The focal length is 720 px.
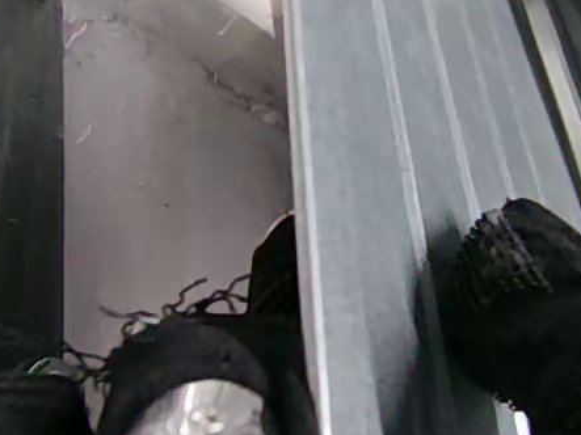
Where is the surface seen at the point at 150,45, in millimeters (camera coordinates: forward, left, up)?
(227, 43, 53)

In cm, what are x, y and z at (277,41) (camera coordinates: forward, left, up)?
(29.5, 0.5, 7.1)

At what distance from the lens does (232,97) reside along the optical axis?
0.252m

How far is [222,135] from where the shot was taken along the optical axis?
0.236 m

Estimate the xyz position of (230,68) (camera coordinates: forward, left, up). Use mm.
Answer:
(259, 21, 52)

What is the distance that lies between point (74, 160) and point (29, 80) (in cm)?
3.5

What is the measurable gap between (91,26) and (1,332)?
11.6cm

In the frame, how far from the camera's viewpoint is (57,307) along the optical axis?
131 millimetres

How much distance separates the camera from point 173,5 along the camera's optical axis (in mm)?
248

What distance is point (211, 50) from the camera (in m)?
0.255

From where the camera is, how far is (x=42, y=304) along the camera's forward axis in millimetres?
128

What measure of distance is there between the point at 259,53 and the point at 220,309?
119mm

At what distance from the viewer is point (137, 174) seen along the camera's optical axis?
197mm

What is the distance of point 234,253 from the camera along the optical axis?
21.4 cm

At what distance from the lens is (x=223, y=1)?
27.7 centimetres
